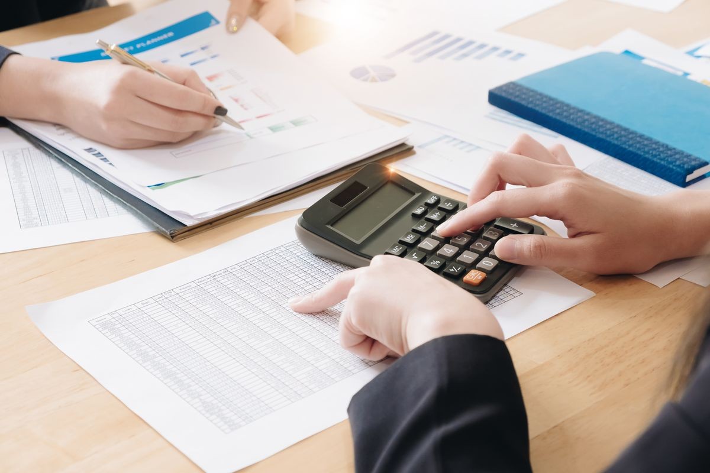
### Give me the range from the camera to the document with charts near (443,78).
0.864 m

